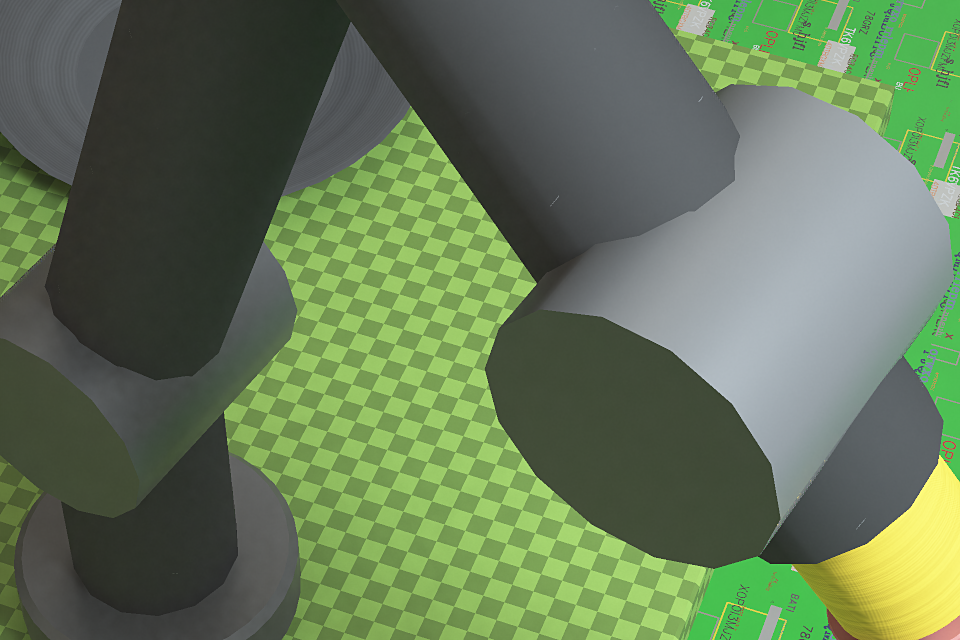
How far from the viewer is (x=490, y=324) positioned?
4.442 ft

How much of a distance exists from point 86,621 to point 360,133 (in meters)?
0.339

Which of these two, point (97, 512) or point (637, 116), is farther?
point (97, 512)

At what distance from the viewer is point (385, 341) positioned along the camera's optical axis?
4.417ft

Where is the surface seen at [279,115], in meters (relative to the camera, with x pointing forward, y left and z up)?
(0.908, 0.068, 0.069)

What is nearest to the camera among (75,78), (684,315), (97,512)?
(684,315)

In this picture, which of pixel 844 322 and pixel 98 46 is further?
pixel 98 46

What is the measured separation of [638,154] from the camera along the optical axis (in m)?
0.761

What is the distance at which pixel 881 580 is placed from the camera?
2.711 ft

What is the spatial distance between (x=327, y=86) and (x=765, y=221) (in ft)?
2.377

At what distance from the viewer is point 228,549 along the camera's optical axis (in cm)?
120.2

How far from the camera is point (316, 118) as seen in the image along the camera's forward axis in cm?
143.9

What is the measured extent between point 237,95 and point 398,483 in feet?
1.412

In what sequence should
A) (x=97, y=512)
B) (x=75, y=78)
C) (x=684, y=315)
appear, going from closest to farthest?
(x=684, y=315)
(x=97, y=512)
(x=75, y=78)

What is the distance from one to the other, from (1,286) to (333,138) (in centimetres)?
19.1

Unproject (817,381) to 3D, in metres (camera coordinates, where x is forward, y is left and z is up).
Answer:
(0.750, -0.094, -0.017)

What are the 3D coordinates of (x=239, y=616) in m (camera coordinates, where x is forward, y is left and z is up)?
(1.198, 0.107, -0.132)

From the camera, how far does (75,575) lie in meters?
1.212

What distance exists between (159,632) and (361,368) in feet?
0.660

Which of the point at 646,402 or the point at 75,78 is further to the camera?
the point at 75,78

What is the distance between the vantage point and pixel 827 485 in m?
0.789

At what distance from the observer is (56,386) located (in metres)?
1.051

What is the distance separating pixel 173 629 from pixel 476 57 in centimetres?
49.7
